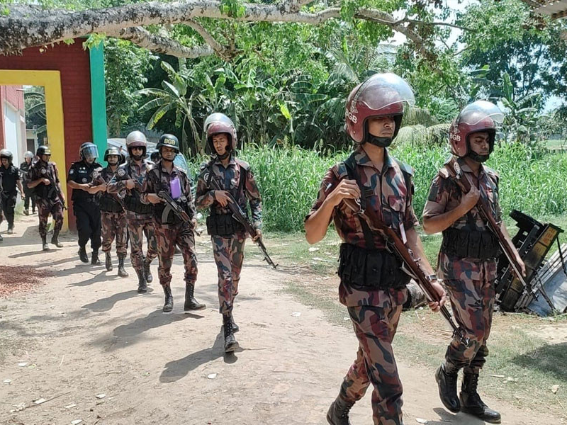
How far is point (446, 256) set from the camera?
14.1 ft

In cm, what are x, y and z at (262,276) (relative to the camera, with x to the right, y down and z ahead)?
(-33, 100, 978)

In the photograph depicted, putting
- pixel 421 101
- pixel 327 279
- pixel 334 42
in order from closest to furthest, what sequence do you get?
1. pixel 327 279
2. pixel 421 101
3. pixel 334 42

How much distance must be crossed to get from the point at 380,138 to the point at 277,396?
2.07 m

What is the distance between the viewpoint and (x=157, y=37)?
10.6 metres

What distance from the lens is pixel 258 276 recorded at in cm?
975

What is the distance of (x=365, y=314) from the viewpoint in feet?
10.7

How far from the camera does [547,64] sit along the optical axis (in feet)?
125

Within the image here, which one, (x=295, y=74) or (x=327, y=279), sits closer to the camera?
(x=327, y=279)

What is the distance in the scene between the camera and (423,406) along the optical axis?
4422 mm

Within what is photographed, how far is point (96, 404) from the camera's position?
471 cm

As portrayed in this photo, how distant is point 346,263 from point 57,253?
980 centimetres

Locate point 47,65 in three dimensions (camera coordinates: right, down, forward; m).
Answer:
(-5.20, -3.24, 13.79)

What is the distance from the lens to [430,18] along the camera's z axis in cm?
1215

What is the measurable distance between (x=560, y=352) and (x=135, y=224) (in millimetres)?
5133

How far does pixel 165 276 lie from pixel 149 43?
4879 mm

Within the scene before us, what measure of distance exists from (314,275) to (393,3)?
17.5ft

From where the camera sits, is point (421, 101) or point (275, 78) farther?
point (275, 78)

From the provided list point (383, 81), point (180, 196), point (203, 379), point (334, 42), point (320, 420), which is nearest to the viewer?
point (383, 81)

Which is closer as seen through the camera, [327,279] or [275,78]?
[327,279]

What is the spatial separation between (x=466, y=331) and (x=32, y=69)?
40.4 ft

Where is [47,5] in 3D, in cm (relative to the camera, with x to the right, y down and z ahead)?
(-283, -248, 749)

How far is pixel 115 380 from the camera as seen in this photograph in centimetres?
511
